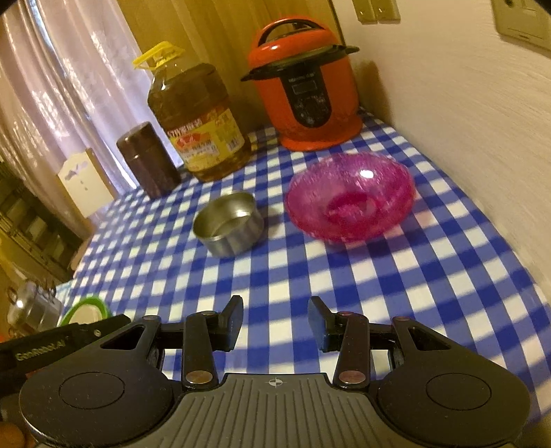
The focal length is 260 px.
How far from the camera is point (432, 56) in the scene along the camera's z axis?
0.276m

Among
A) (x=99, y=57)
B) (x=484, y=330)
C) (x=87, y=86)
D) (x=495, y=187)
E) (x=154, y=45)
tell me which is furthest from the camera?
(x=87, y=86)

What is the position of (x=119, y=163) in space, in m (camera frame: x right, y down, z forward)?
(-1.073, -0.434, 1.538)

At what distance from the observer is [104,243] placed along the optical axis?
0.596 meters

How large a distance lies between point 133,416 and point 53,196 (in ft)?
8.040

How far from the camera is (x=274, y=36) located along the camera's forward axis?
481 millimetres

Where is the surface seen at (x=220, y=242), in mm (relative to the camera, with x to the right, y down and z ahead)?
(-81, 27, 379)

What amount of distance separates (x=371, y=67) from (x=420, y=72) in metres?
0.209

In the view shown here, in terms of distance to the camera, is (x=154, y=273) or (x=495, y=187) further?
(x=154, y=273)

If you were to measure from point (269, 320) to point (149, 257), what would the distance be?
31.3 centimetres

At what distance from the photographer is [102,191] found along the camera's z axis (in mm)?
1333

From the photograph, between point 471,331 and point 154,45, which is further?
point 154,45

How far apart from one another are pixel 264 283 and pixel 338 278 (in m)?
0.098

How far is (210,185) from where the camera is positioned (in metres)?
0.596

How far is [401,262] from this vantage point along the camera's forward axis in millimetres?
291

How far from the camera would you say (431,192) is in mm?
352

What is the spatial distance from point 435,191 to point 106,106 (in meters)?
1.772

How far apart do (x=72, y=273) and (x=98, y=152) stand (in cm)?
104.2

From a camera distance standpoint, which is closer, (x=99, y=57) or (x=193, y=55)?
(x=193, y=55)

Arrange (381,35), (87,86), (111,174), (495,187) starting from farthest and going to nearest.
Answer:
(111,174) > (87,86) > (381,35) > (495,187)

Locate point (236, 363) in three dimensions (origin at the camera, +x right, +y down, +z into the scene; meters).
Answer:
(-0.045, 0.160, 0.268)

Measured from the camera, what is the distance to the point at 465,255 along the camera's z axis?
25.9cm

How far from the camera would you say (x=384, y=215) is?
31.2 centimetres
